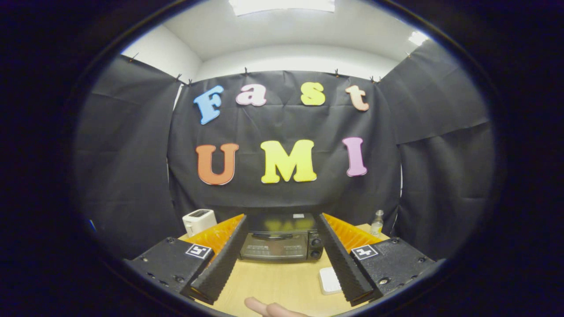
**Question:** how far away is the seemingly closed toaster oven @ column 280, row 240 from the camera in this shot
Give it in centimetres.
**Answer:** Estimated at 43.1 cm.

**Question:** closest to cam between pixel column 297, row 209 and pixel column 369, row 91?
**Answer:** Pixel column 297, row 209 is in front.

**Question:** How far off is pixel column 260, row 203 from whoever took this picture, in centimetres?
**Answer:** 86.6 cm, roughly.

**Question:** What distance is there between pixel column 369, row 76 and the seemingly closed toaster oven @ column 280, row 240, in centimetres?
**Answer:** Roughly 177.0 cm.

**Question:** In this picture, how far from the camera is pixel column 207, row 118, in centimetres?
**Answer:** Somewhere near 93.2 cm.

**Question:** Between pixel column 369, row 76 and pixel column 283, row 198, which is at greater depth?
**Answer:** I think pixel column 369, row 76.

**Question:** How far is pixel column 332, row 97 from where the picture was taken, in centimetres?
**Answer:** It's roughly 101.9 cm from the lens.

